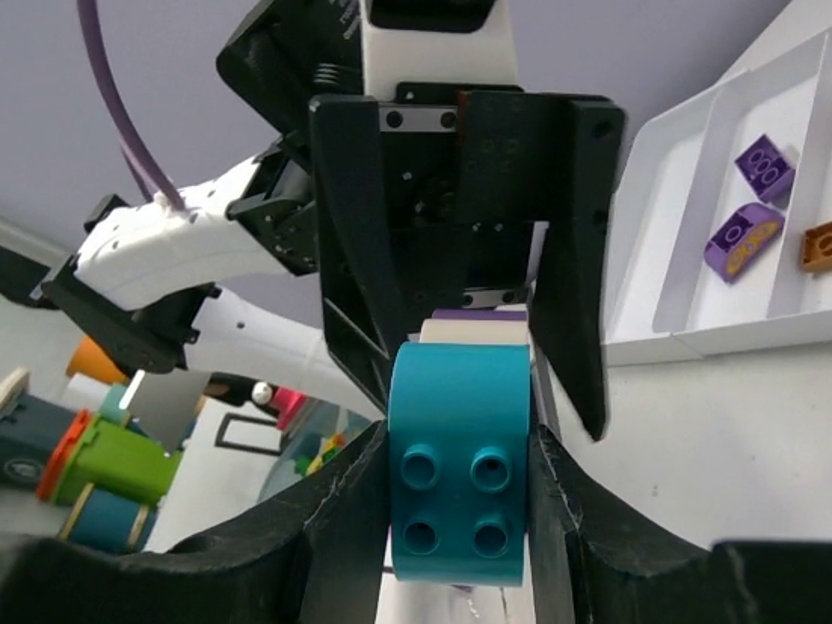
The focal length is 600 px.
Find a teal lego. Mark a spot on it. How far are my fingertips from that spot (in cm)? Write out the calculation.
Where the fingertips would meet: pixel (460, 433), depth ≈ 14.9 cm
Teal lego: pixel (458, 396), depth ≈ 13.6 cm
Ahead = object depth - fingertip depth = 13.6 - 14.9 = -1.3 cm
Right of the fingertips ≈ 0.0 cm
Down from the fingertips ≈ -1.0 cm
Total distance = sqrt(ahead^2 + right^2 + down^2) = sqrt((-1.3)^2 + 0.0^2 + (-1.0)^2) = 1.6 cm
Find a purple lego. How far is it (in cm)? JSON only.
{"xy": [757, 222], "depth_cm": 44.7}
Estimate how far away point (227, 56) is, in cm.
25.0
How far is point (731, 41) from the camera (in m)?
0.647
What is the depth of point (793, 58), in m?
0.489
